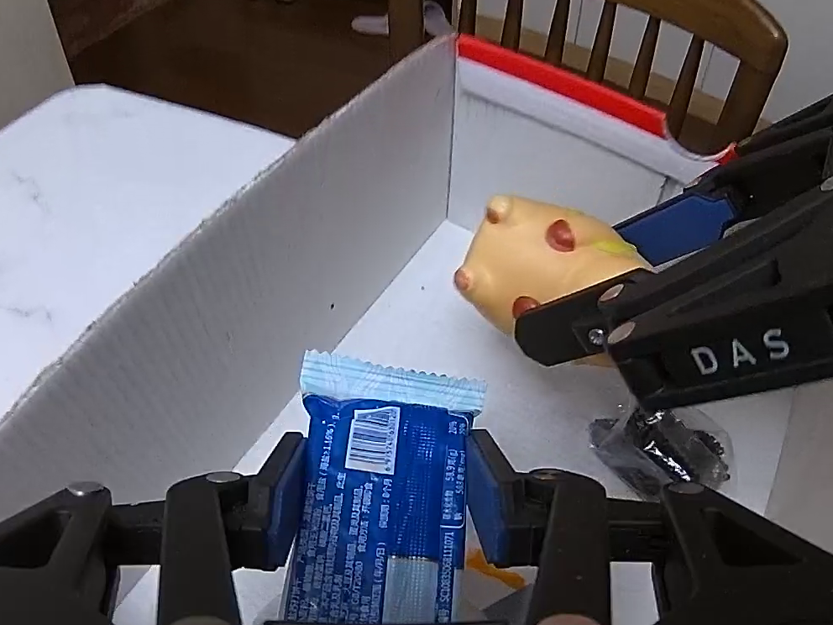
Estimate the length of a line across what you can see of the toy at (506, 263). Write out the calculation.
True span ≈ 5.0 cm
Edge pixels: (457, 288), (595, 219)
Span in the image = sqrt((595 - 457)^2 + (288 - 219)^2) = 154 px
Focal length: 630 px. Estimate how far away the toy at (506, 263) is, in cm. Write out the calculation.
Distance from the camera = focal length * true span / span in the image = 630 * 5.0 / 154 = 20.5 cm
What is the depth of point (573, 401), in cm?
25.9
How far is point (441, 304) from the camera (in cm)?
29.3
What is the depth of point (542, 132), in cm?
25.1
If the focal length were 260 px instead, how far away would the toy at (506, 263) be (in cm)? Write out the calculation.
Distance from the camera = focal length * true span / span in the image = 260 * 5.0 / 154 = 8.4 cm
